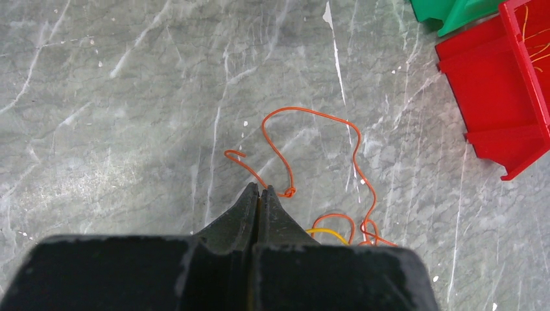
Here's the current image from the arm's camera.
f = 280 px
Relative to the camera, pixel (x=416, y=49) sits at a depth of 31 cm.
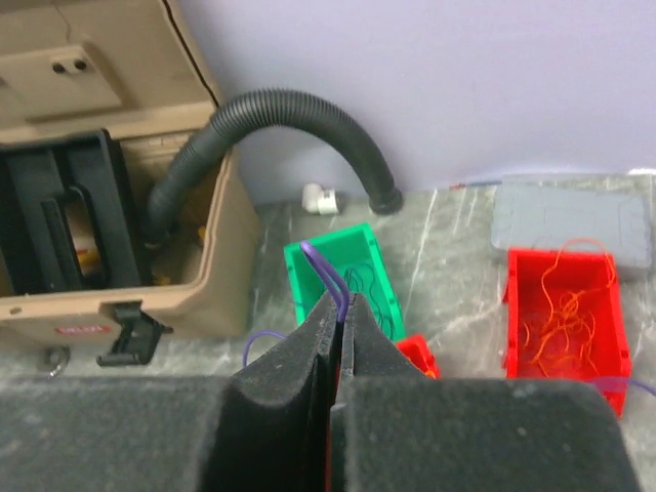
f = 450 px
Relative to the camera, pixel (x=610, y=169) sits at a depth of 65 cm.
